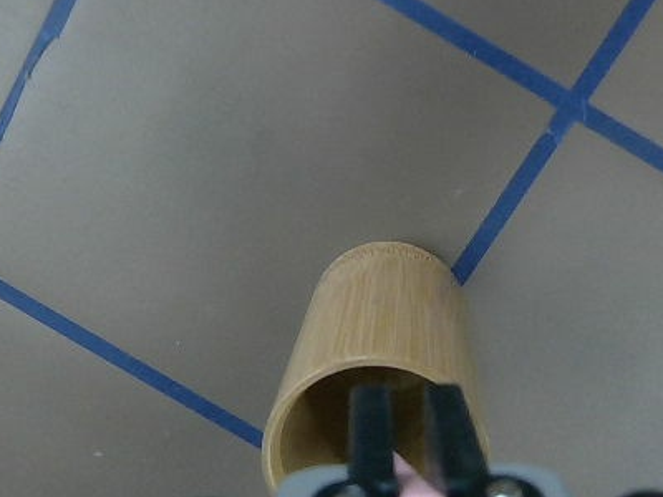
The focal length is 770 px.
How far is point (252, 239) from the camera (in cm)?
39.4
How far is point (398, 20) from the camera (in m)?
0.365
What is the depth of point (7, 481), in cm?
43.7
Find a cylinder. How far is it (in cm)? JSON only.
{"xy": [387, 310], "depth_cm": 30.4}
